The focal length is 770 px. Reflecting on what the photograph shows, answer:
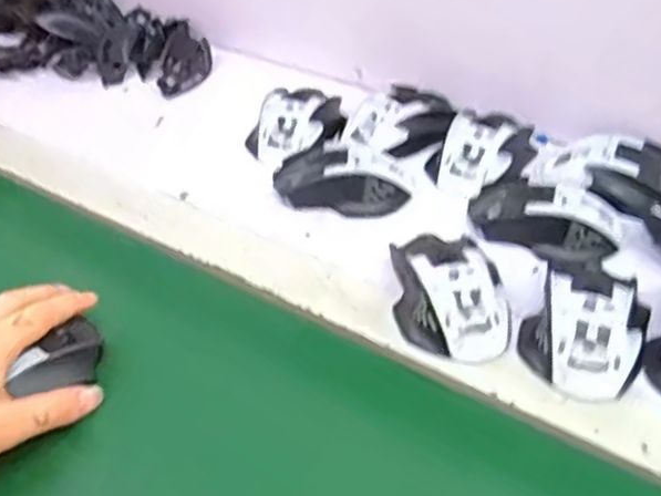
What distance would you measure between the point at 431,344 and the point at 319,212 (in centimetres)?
17.2

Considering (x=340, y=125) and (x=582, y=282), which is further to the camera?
(x=340, y=125)

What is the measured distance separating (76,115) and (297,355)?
1.062 feet

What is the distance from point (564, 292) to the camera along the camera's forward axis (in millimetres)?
489

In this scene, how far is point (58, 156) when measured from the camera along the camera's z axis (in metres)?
0.704

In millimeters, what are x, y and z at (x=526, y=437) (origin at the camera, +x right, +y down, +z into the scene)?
(173, 168, 684)

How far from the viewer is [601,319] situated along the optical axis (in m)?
0.476

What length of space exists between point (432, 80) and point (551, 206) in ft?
0.776

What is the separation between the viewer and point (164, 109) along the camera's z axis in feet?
2.513

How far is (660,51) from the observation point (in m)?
0.630

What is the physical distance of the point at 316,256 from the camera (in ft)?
1.911

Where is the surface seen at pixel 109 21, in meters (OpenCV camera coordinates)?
(-0.252, -0.257, 0.874)

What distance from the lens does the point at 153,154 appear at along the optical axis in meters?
0.699

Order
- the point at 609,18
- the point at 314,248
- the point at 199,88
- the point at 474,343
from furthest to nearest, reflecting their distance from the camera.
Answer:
the point at 199,88 → the point at 609,18 → the point at 314,248 → the point at 474,343

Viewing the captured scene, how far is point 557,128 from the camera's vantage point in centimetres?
70.1

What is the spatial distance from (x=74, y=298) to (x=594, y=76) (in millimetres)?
467

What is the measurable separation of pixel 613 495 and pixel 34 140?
1.988 feet

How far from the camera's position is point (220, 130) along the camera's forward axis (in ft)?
2.375

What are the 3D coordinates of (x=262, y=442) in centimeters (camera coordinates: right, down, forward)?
(-6.3, 18.0, 71.5)

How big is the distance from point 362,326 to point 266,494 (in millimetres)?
266

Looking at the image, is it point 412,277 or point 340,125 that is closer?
point 412,277

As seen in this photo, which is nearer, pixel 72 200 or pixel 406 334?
pixel 406 334

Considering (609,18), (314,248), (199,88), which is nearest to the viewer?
(314,248)
